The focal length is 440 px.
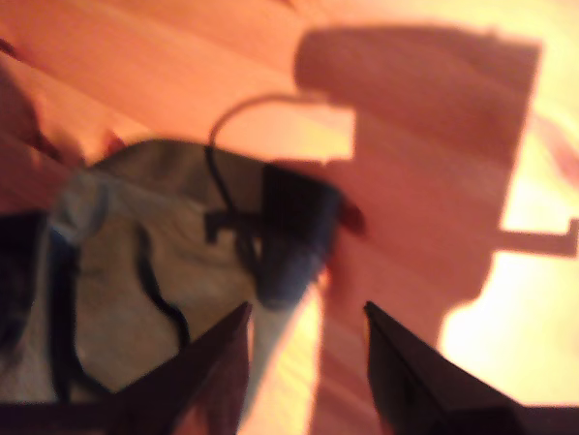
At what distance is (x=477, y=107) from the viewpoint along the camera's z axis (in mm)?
212

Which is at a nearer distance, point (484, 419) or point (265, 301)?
point (484, 419)

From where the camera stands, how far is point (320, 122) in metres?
0.235

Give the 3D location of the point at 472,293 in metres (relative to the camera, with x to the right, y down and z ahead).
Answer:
(0.092, 0.038, 0.220)

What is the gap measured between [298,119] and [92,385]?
21.3 centimetres

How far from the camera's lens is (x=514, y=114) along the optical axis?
208 millimetres

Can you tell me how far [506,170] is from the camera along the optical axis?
21.1cm

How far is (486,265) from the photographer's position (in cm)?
21.7

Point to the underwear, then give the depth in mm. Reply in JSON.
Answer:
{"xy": [110, 279], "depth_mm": 276}

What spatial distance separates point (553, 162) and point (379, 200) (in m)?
0.082

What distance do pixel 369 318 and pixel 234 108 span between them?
0.167 metres

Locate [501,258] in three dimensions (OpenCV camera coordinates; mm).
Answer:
(104, 20, 215)

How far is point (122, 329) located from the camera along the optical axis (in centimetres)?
27.5

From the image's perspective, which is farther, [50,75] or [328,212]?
[50,75]

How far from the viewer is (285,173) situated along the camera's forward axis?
242mm

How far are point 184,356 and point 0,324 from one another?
10.96 inches

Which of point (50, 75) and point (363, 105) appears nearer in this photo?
point (363, 105)

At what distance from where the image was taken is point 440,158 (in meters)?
0.219
